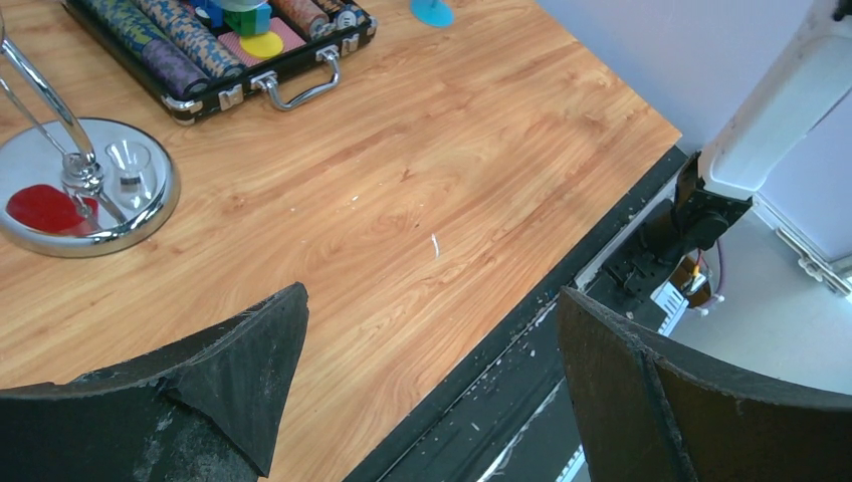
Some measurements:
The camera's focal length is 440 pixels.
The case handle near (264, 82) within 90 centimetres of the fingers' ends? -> yes
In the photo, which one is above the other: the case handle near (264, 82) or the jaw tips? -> the case handle near (264, 82)
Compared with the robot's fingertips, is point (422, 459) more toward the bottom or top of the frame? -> bottom
